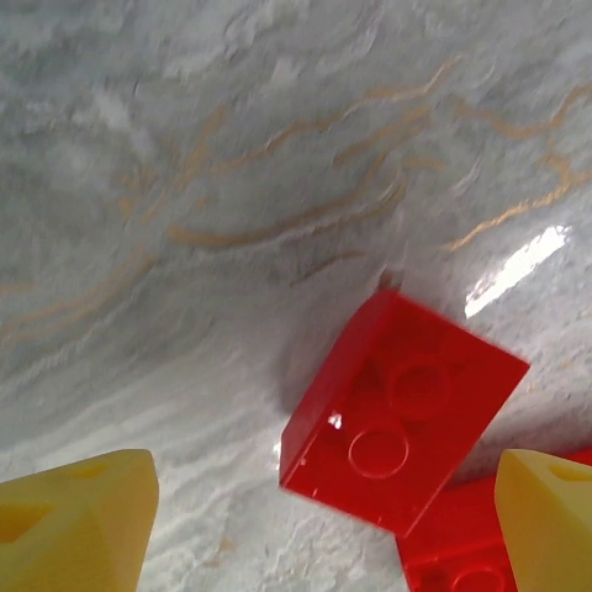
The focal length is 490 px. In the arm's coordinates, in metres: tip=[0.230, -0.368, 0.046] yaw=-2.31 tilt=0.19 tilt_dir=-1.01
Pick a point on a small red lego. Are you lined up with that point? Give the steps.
Small red lego: pixel (407, 389)
Where the gripper would land: (324, 457)
Gap right in the picture: about 0.016 m
Gap up in the picture: about 0.015 m
Picture right, in the arm's axes = (cos(yaw), sin(yaw)) = (cos(-2.31), sin(-2.31)) = (-0.674, -0.739)
Picture up, in the arm's axes = (-sin(yaw), cos(yaw)) = (0.739, -0.674)
Move = gap right * picture right + gap up * picture up = 0.016 * (-0.674, -0.739) + 0.015 * (0.739, -0.674) = (0.000, -0.022) m
Target = tip + move = (0.230, -0.368) + (0.000, -0.022) = (0.230, -0.390) m
Length of the move = sqrt(0.000^2 + (-0.022)^2) = 0.022 m
Lined up (within 0.02 m)? 0.022 >= 0.02, so no
